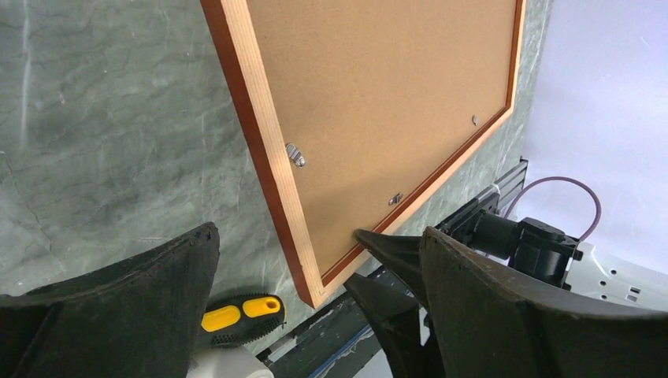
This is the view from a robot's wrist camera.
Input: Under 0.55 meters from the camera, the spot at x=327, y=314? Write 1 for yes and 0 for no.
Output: 1
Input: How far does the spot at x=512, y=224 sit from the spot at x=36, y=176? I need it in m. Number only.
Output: 0.54
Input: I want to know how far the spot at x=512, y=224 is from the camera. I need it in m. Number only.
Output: 0.50
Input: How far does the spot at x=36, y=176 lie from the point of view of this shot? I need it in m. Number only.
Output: 0.14
